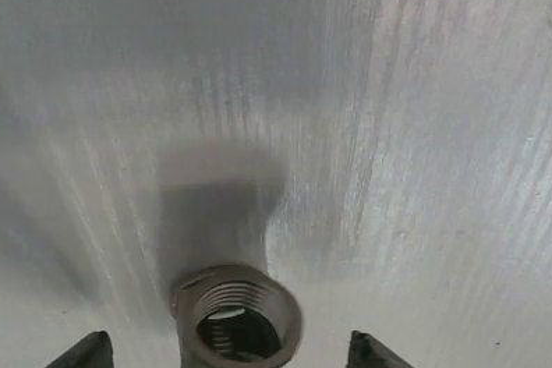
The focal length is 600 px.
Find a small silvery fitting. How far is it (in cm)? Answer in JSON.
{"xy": [236, 311], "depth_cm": 14.0}
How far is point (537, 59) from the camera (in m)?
0.10
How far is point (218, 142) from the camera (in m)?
0.11
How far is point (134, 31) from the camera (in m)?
0.09
